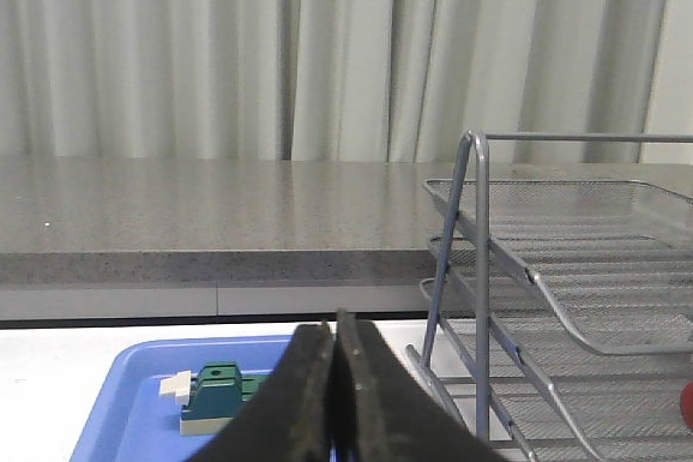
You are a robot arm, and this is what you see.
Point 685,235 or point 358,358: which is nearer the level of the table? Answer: It's point 685,235.
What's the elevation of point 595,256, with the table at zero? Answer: Its height is 12.2 cm.
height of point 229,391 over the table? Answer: Its height is 3.1 cm.
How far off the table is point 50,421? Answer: It's 0.0 cm up.
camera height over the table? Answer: The camera is at 33.0 cm.
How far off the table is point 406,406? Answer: Its height is 28.1 cm.
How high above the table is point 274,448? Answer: It's 28.2 cm up.
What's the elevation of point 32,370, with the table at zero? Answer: Its height is 0.0 cm.
